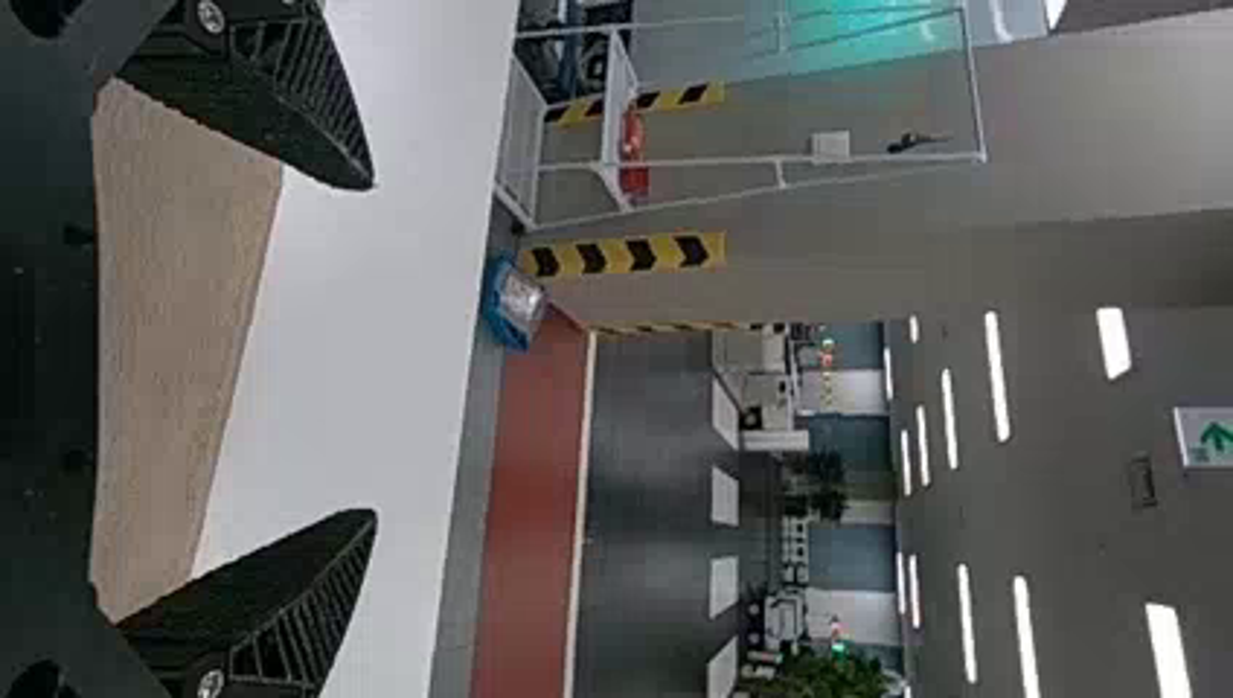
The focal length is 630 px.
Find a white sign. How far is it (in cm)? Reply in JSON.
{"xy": [1205, 423], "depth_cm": 237.2}
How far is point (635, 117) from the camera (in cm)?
215.8
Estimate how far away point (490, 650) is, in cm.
220.6
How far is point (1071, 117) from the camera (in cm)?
191.8
